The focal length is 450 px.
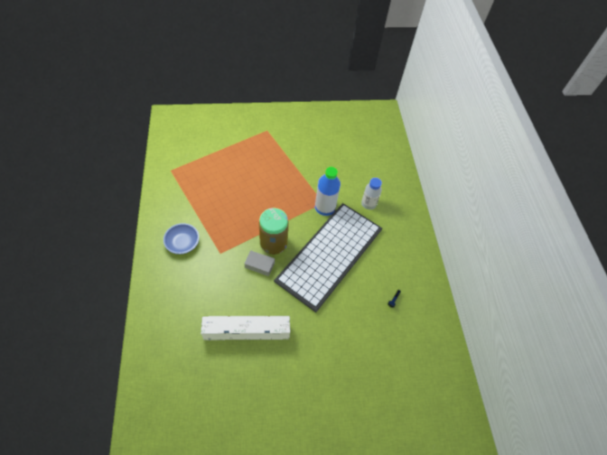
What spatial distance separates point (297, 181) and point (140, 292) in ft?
1.70

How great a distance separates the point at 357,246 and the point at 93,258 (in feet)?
4.41

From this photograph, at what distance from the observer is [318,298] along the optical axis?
3.530ft

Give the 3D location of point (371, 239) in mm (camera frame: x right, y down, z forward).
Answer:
(178, 32, 1176)

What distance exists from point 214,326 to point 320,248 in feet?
1.09

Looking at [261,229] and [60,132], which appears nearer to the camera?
[261,229]

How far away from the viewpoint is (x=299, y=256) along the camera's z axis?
113.2 centimetres

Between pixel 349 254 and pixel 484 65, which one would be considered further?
pixel 349 254

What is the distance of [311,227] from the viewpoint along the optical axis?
47.29 inches

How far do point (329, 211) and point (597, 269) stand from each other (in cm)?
66.4

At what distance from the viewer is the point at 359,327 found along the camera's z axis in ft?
3.48

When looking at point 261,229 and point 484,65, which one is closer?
point 484,65

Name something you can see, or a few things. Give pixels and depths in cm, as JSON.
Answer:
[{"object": "jar", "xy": [274, 231], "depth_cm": 105.4}, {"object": "block", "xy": [259, 263], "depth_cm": 110.8}, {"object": "keyboard", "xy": [328, 256], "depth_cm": 113.7}, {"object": "bowl", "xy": [181, 238], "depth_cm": 115.3}]

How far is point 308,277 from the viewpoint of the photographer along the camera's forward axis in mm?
1103

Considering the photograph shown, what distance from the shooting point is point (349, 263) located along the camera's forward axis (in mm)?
1132

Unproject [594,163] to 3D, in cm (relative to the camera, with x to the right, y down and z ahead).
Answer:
(157.0, -34.2, 244.8)

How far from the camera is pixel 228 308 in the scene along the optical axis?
1066mm

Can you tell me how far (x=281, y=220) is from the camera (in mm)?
1069
